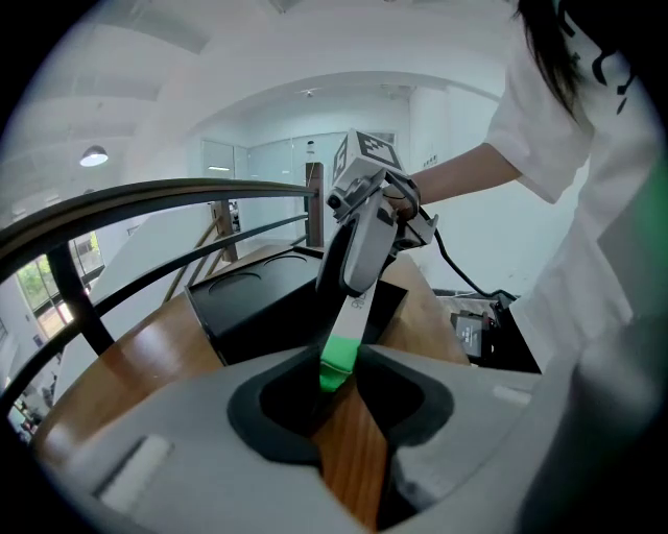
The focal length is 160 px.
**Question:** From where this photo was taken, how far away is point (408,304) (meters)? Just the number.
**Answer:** 0.29

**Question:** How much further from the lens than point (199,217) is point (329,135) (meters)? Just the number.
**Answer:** 0.87

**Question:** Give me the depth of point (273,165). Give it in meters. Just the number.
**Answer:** 2.95

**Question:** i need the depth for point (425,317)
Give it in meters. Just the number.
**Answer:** 0.26

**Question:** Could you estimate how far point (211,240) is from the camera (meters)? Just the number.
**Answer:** 1.78

